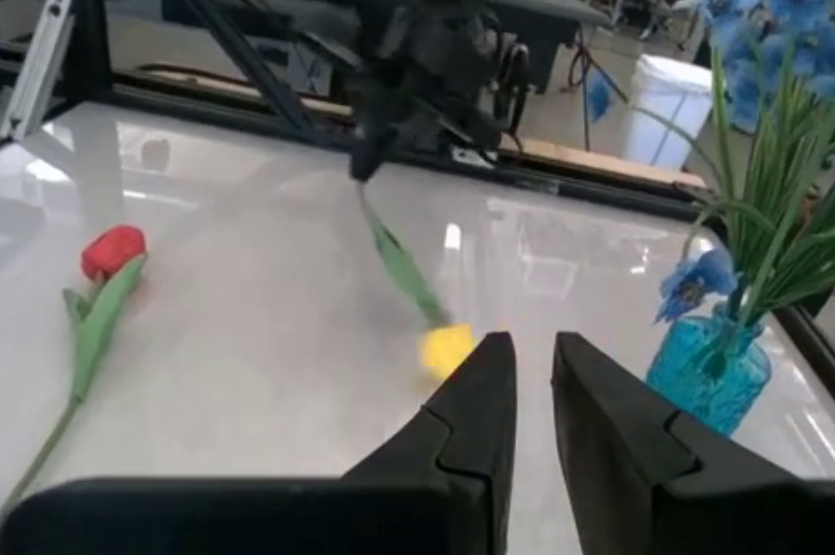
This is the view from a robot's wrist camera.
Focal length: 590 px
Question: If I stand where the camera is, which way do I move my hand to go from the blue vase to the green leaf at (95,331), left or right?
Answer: left

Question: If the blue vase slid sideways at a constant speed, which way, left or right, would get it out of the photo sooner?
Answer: right

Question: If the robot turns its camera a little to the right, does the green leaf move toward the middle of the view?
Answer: no

